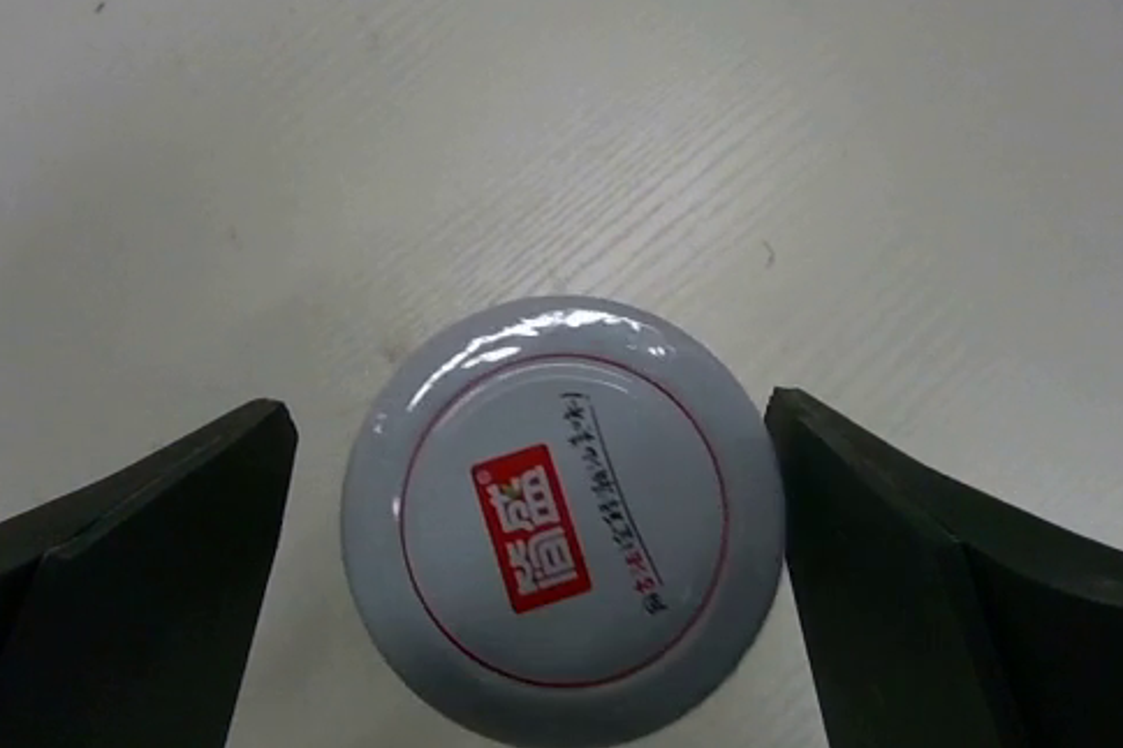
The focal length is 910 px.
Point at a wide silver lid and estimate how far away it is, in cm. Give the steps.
Position in the image: (559, 522)
Opposite edges: (562, 299), (562, 746)
Size in pixels = 746 - 299 = 447 px
Actual size ≈ 6.0 cm
Depth = focal length × actual size / size in pixels = 910 × 6.0 / 447 = 12.2 cm
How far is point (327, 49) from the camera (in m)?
0.236
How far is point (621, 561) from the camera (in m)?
0.122
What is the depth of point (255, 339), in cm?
22.3
